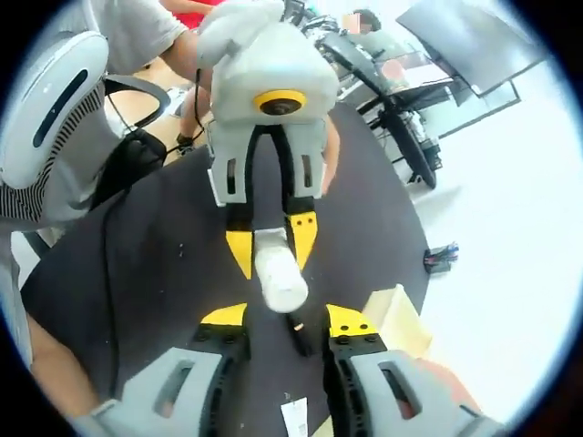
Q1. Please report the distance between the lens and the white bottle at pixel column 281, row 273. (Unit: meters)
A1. 0.12 meters

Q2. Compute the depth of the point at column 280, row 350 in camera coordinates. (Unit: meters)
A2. 0.21 meters

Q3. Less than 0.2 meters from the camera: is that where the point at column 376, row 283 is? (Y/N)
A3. N

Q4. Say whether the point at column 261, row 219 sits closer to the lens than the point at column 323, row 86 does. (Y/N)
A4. N

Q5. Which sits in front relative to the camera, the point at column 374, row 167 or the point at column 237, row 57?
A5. The point at column 237, row 57

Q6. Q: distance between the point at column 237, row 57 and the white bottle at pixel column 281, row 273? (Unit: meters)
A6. 0.12 meters

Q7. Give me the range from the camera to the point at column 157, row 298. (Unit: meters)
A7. 0.15 meters

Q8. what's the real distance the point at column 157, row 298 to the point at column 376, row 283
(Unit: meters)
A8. 0.38 meters

